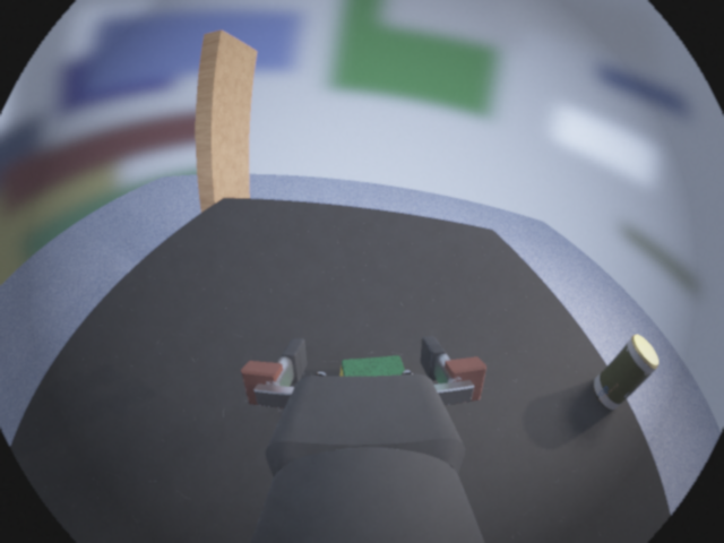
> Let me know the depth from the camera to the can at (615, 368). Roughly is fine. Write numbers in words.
two hundred seven millimetres
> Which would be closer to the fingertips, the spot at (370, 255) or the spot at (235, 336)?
the spot at (235, 336)
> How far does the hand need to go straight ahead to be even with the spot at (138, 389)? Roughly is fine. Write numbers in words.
twenty-four millimetres
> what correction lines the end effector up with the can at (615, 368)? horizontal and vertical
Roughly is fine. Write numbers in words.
right by three hundred eighty-nine millimetres, then down by one hundred six millimetres
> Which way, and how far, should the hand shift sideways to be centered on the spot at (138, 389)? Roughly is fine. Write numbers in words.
left by two hundred sixty-one millimetres
